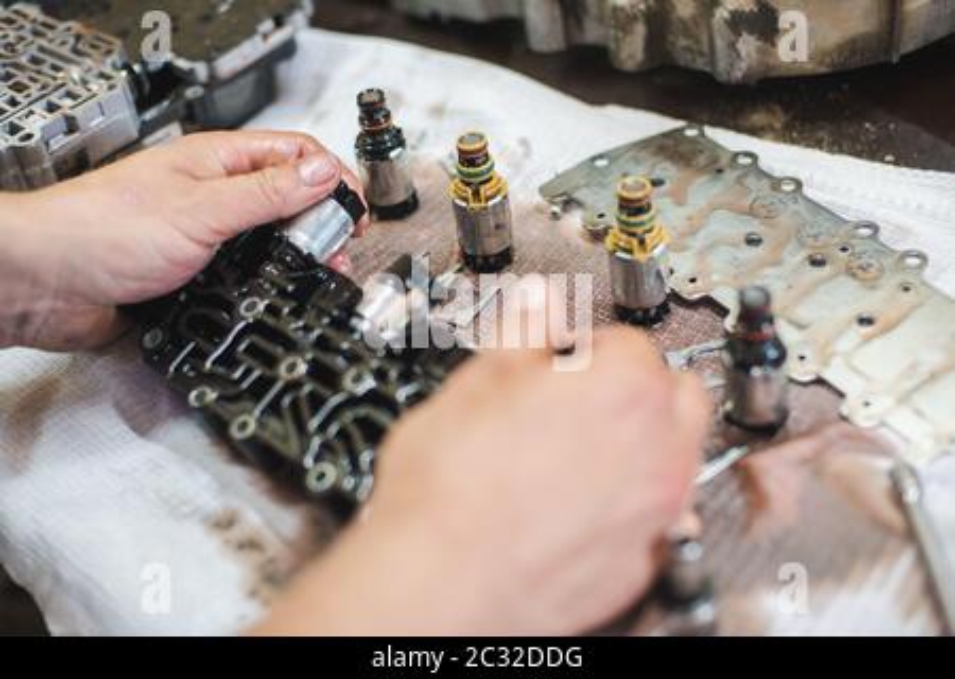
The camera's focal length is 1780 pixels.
Question: From the image, estimate how long the solenoid valve at pixel 480,206 really is. Use cm.
Answer: 6.3 cm

Question: check: width of the solenoid valve at pixel 480,206 < 1.3 cm?
Answer: No

Question: How far away from the viewer does the solenoid valve at pixel 480,206 sit? Use cm.
Answer: 80.1 cm

